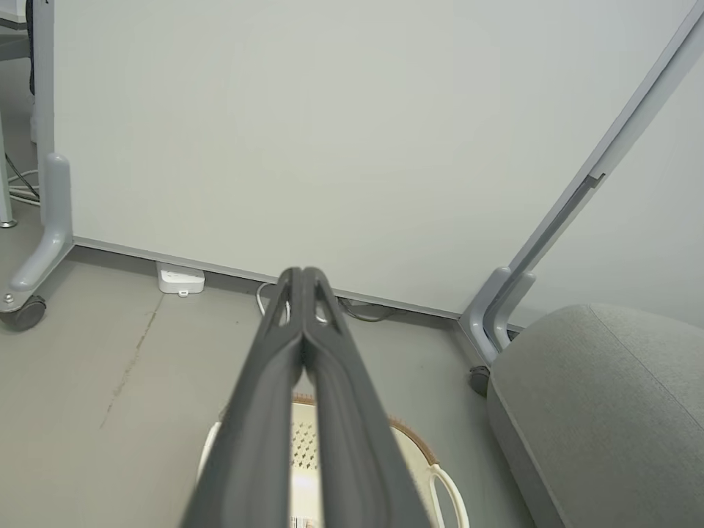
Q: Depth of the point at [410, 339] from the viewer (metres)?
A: The point at [410, 339] sits about 0.923 meters away.
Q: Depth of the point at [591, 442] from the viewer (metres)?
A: The point at [591, 442] sits about 0.523 meters away.
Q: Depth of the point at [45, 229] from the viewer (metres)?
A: The point at [45, 229] sits about 0.600 meters away.
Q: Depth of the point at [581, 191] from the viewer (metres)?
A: The point at [581, 191] sits about 0.795 meters away.
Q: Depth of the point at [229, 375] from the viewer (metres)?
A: The point at [229, 375] sits about 0.636 meters away.
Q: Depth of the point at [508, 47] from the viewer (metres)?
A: The point at [508, 47] sits about 0.596 meters away.
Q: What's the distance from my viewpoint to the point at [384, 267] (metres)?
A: Maybe 0.819 meters.
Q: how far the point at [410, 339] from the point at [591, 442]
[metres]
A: I get 0.444 meters.
